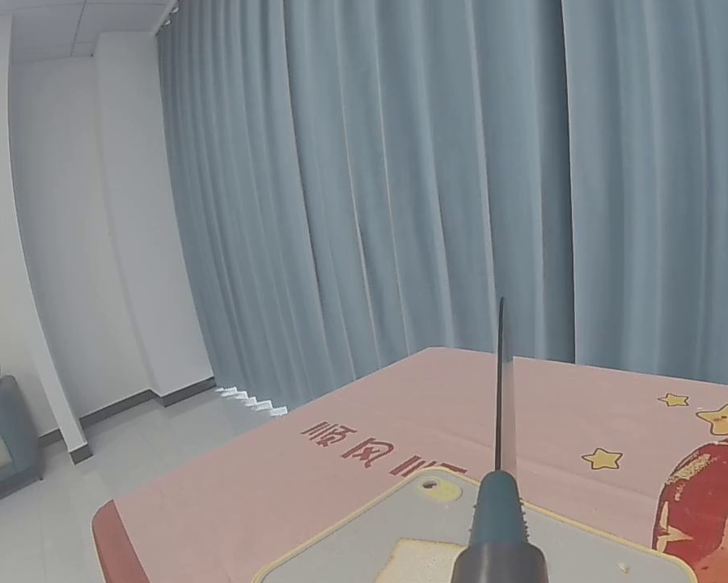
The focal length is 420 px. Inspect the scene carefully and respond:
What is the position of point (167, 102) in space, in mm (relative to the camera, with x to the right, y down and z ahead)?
(-1490, -1401, 3101)

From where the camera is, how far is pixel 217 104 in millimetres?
2434

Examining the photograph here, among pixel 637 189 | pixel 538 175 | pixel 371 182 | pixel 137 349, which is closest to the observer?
pixel 637 189

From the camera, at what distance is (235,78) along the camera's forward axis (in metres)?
2.23

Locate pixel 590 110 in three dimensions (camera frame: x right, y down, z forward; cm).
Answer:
(50.2, -45.8, 88.9)

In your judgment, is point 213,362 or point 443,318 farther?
point 213,362

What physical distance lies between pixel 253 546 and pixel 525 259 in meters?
1.00

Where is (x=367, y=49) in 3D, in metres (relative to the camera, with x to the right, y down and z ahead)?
(-0.029, -0.860, 1.475)

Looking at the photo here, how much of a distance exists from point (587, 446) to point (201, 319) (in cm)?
335.4

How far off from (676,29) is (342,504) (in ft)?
3.69

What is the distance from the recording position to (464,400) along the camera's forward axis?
1.654ft

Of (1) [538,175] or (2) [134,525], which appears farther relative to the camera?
(1) [538,175]

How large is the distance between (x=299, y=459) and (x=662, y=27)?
110.2cm

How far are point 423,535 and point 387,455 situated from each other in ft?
0.45

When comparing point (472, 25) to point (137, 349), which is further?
point (137, 349)

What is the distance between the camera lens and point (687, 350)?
811 mm

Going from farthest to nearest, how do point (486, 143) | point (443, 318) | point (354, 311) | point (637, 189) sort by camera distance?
point (354, 311) > point (443, 318) > point (486, 143) > point (637, 189)

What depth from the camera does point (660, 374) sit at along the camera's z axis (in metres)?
0.84

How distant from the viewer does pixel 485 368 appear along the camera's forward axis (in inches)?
23.76

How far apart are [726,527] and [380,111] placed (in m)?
1.48

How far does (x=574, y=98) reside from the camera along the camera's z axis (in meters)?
0.90

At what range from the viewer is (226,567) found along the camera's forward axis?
0.29 meters

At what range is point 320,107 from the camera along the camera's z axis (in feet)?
5.63
